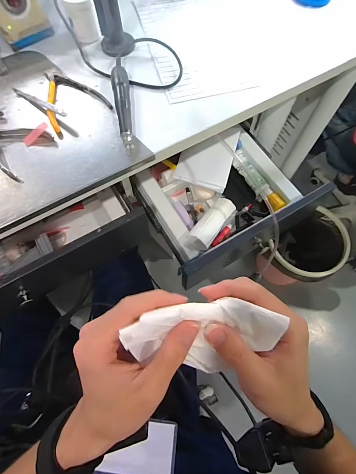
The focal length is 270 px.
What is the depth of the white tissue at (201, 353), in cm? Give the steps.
Edges: (123, 348), (289, 323)
Real span ≈ 12.8 cm
Span in pixels = √((289 - 123)² + (348 - 323)²) = 168 px
Depth = focal length × real span / span in pixels = 270 × 12.8 / 168 = 20.6 cm
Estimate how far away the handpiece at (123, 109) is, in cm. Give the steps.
Edges: (117, 57), (129, 150)
Real span ≈ 14.8 cm
Span in pixels = √((129 - 117)² + (150 - 57)²) = 94 px
Depth = focal length × real span / span in pixels = 270 × 14.8 / 94 = 42.5 cm
